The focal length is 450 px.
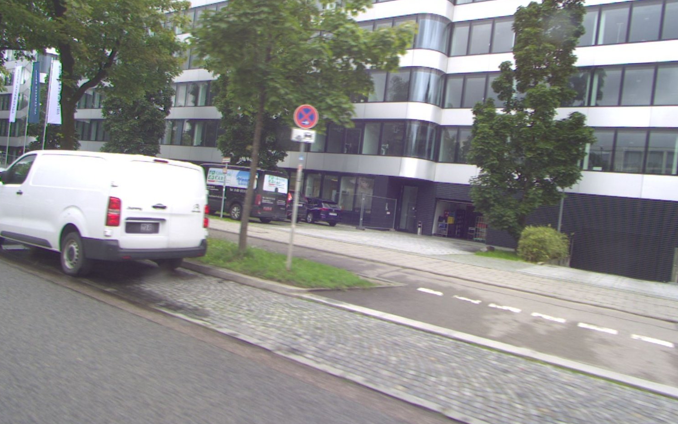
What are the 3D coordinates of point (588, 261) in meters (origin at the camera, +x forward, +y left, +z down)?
(22.69, -12.96, 2.46)

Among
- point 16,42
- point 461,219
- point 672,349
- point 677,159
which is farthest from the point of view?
point 461,219

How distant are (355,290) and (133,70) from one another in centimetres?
1042

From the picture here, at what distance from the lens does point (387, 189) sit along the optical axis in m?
27.7

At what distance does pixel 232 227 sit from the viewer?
49.8ft

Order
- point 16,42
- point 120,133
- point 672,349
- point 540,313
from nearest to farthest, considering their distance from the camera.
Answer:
point 672,349 → point 540,313 → point 16,42 → point 120,133

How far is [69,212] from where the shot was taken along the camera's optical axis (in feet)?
23.5

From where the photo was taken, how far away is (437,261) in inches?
468

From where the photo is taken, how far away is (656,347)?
5946 mm

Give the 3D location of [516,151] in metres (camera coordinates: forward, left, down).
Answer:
(20.22, -8.18, -2.67)

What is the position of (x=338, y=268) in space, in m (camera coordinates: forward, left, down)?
(9.47, 0.01, 1.15)

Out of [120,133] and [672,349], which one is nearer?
[672,349]

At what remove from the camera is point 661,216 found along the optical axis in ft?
68.8

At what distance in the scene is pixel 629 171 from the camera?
86.1ft

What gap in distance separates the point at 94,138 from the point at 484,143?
44.2m

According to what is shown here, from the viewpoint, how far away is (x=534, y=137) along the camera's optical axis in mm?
19206

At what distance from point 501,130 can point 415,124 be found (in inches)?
367

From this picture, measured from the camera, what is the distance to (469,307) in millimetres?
7264

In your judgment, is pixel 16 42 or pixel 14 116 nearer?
pixel 16 42

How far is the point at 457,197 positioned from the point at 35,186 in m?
22.7

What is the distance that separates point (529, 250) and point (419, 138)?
644 inches

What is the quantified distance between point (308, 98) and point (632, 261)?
20.3 m

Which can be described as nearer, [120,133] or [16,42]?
[16,42]
